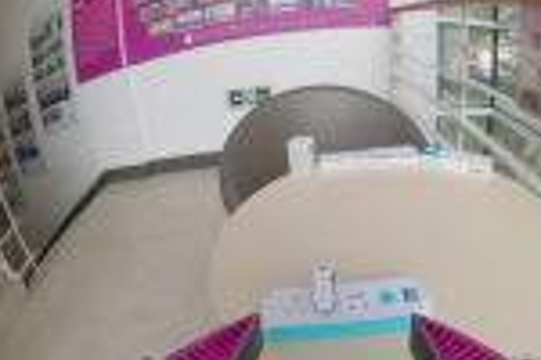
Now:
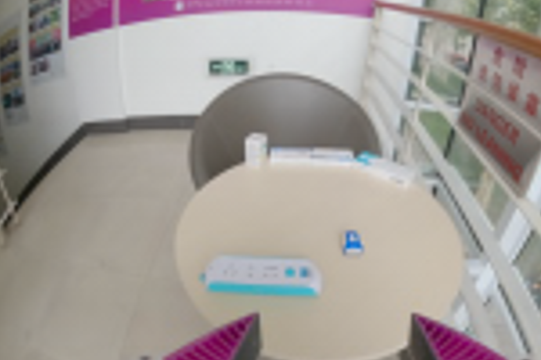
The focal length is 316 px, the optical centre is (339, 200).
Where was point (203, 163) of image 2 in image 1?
[235, 187]
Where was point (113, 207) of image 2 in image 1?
[142, 252]
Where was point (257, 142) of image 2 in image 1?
[303, 145]
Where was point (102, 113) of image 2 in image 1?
[122, 159]
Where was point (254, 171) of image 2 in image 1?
[303, 179]
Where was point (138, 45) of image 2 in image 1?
[151, 84]
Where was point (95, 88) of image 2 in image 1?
[111, 133]
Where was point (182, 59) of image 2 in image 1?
[199, 94]
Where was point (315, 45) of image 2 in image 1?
[336, 62]
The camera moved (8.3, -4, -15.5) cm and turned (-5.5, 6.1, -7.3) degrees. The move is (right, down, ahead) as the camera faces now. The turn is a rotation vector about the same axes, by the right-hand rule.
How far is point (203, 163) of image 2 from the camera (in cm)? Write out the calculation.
Match in image 1: (235, 187)
Lens distortion: too large to triangulate
Depth ≈ 114.8 cm
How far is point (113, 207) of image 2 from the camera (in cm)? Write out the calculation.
Match in image 1: (142, 252)
Lens distortion: too large to triangulate
Depth ≈ 166.0 cm
